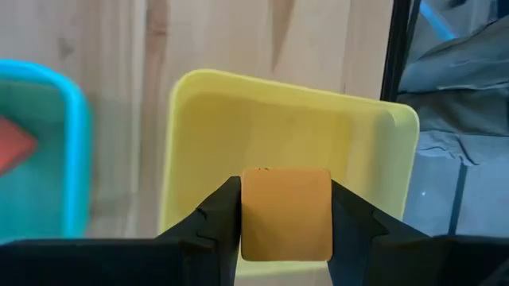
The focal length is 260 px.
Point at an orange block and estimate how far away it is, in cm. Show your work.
Position in the image: (285, 195)
Edges: (286, 169), (286, 260)
Apparent span = 260 − 169 = 91 px
True span ≈ 3.0 cm
Depth = focal length × true span / apparent span = 260 × 3.0 / 91 = 8.6 cm
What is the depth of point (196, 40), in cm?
20.4
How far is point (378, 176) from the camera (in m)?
0.240
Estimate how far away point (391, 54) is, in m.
0.265
